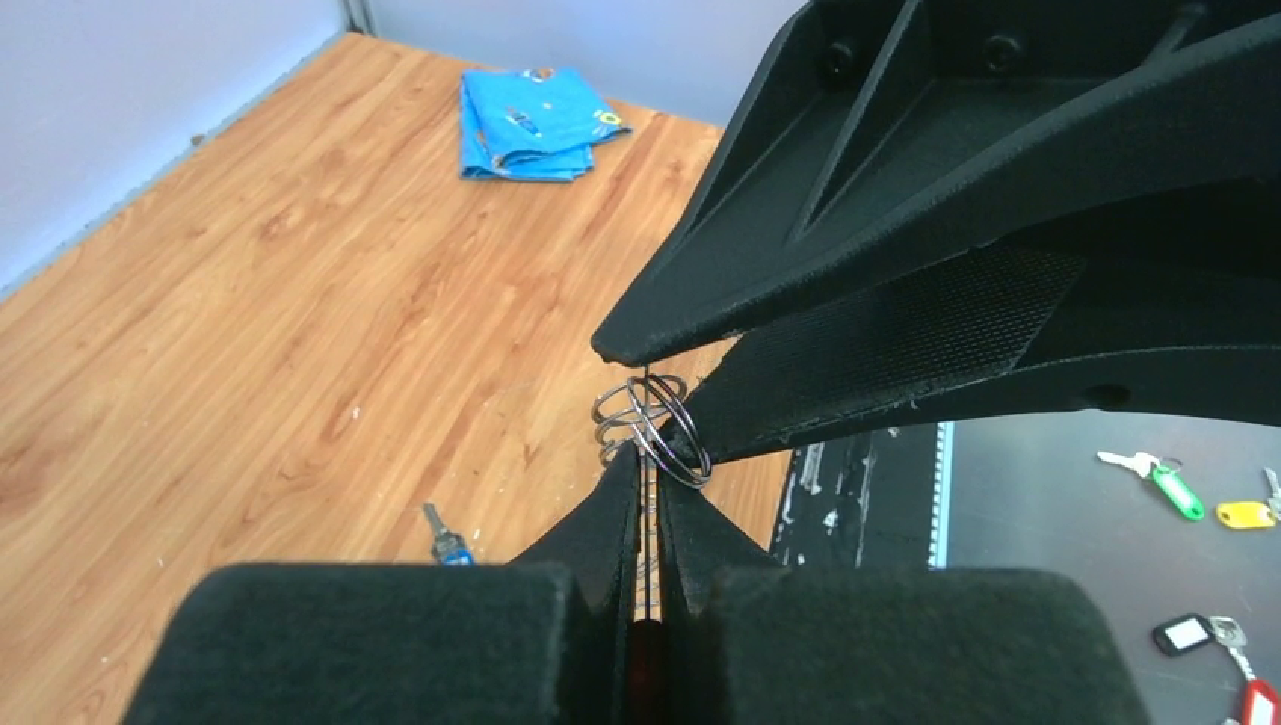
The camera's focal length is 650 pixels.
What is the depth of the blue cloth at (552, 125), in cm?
75.8
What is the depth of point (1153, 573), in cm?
50.8
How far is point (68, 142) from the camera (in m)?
0.616
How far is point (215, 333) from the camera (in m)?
0.574
